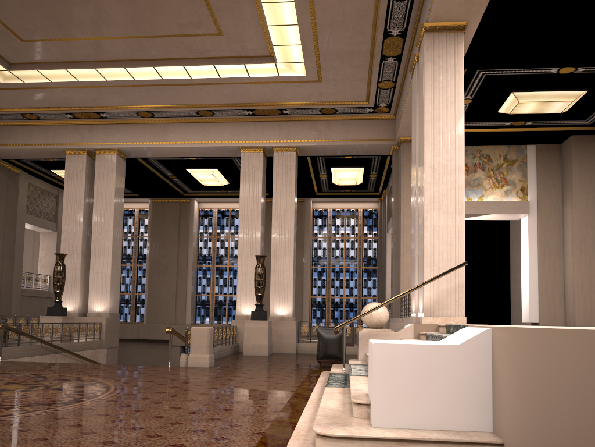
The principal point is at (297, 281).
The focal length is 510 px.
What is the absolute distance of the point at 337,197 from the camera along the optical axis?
22.3 meters

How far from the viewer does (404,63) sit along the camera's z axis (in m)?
12.4

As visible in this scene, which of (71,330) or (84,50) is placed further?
(71,330)

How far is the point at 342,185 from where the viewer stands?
20.9m

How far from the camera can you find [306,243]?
22.5m

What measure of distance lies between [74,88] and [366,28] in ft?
27.5

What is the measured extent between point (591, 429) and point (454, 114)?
7.76 meters

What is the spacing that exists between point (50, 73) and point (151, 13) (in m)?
4.19

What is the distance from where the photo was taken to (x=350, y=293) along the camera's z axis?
74.7 ft

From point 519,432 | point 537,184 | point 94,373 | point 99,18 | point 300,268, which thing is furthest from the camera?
point 300,268

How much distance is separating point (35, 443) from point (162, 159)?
15339 millimetres

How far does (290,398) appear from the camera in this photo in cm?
647

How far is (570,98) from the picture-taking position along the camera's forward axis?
12.1 meters

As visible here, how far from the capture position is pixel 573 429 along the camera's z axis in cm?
257

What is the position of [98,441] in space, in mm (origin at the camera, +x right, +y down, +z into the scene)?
(-1571, 1253, 4040)

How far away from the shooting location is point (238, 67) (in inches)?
510

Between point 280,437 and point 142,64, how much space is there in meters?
11.7

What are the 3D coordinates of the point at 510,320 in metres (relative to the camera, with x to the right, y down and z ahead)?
(9.17, 1.66, 22.05)

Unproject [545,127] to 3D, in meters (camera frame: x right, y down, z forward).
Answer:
(6.97, -4.33, 14.37)

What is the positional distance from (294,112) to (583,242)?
9.07 metres

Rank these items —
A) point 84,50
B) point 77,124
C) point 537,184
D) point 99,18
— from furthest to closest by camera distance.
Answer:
point 77,124 > point 537,184 > point 84,50 > point 99,18

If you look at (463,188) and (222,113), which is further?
(222,113)
